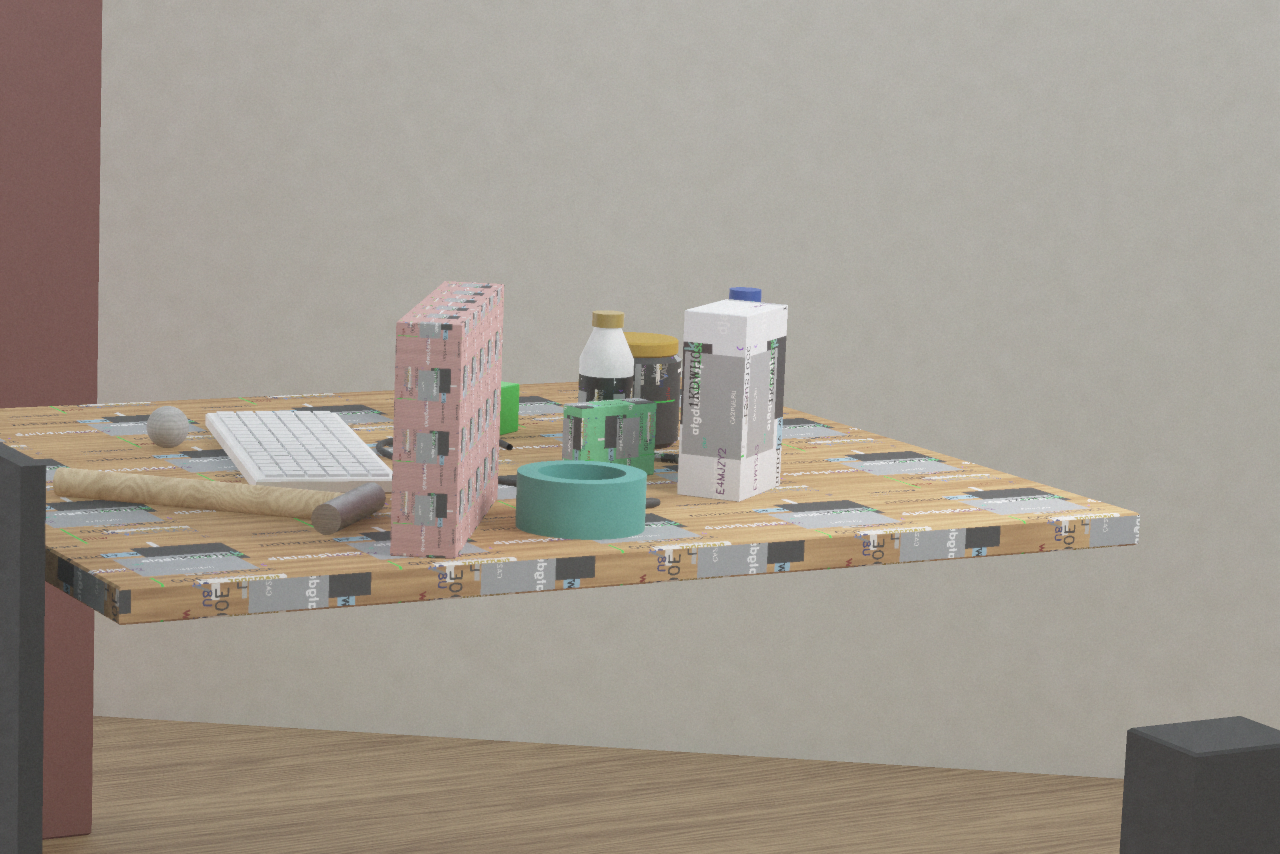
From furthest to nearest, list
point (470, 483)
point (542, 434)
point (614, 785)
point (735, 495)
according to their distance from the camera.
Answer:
point (614, 785) > point (542, 434) > point (735, 495) > point (470, 483)

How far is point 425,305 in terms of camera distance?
2.929 metres

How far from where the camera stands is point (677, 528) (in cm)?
301.8

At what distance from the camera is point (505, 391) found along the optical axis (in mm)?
3449

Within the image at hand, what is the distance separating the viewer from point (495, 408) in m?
3.072

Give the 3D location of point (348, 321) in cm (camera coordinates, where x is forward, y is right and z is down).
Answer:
(569.2, -47.3, -17.1)

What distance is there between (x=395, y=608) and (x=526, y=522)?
9.226 ft

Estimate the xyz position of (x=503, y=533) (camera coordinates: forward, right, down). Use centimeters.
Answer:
(296.7, -11.5, 9.0)

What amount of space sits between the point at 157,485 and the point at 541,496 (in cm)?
33.7

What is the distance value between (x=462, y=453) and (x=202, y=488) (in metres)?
0.272

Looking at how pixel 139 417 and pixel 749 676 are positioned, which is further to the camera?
pixel 749 676

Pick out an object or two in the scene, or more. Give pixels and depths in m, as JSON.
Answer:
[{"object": "keyboard", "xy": [298, 450], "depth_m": 3.228}, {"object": "hammer", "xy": [225, 496], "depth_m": 2.998}]

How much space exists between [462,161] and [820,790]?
115.6cm

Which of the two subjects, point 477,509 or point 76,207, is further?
point 76,207

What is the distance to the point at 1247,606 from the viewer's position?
18.466ft

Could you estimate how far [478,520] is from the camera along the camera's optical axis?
299.3 centimetres

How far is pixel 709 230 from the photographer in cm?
561.3

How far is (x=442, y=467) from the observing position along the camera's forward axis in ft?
9.323
